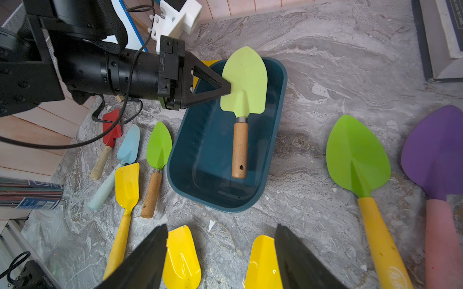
> What lateral offset separates the yellow blade at (262, 276) from the gripper's fingertips?
Something like 55 millimetres to the right.
> I need the approach-axis distance from the fingertips to the yellow blade at (262, 276).
The yellow blade at (262, 276) is 60 millimetres ahead.
> Operator here: in the gripper camera, should I jog up or down to aim at the yellow blade at (262, 276)?
Shift down, then it points at the yellow blade at (262, 276).
